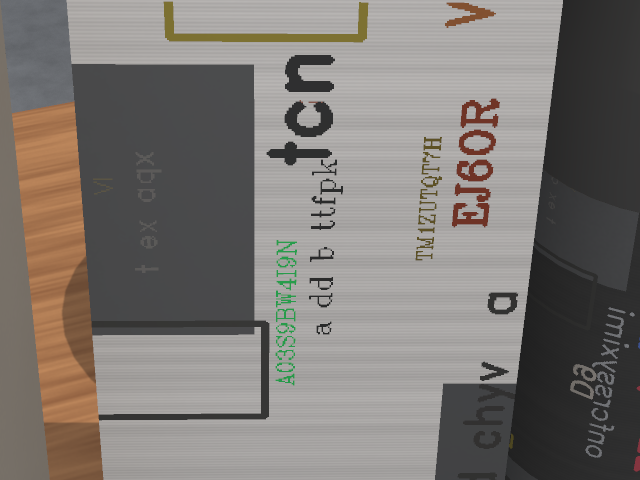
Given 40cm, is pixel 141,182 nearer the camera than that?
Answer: Yes.
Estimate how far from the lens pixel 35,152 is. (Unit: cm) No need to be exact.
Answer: Approx. 50cm.
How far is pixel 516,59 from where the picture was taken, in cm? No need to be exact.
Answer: Approx. 23cm.
